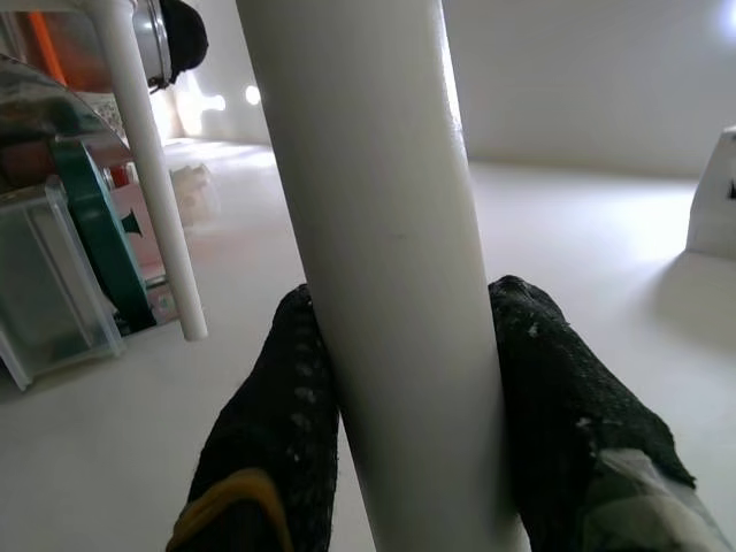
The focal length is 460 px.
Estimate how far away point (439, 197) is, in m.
0.063
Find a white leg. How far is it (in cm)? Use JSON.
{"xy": [353, 74], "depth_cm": 5.9}
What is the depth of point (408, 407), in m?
0.068
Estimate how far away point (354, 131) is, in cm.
6.0
